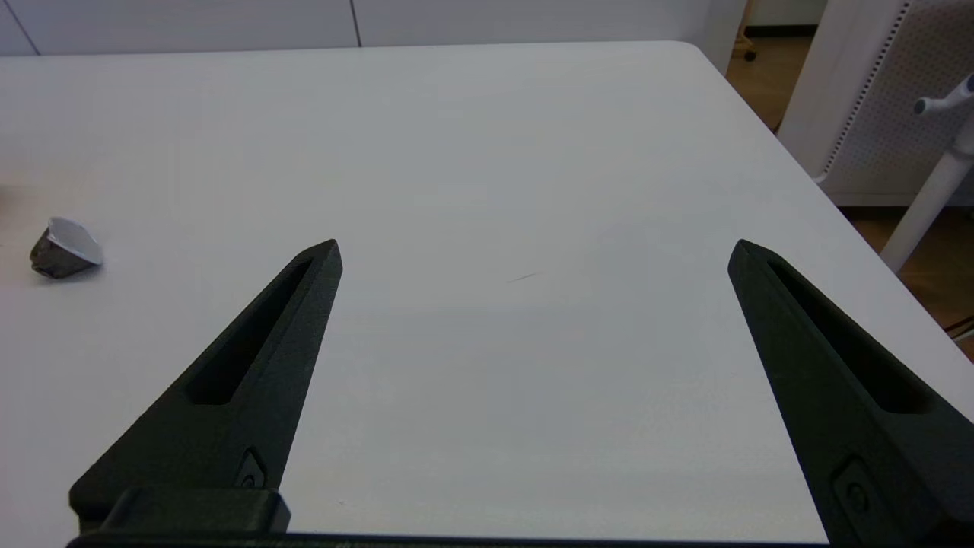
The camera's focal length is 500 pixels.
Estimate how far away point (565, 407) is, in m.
0.277
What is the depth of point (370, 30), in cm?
61.6
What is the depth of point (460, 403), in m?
0.282
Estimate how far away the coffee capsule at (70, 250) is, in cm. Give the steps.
Real size ≈ 4.5 cm
Edge pixels: (53, 279), (84, 227)
Size in pixels = √((84 − 53)² + (279 − 227)²) = 61 px
Distance = focal length × real size ÷ size in pixels = 500 × 4.5 ÷ 61 = 36.9 cm
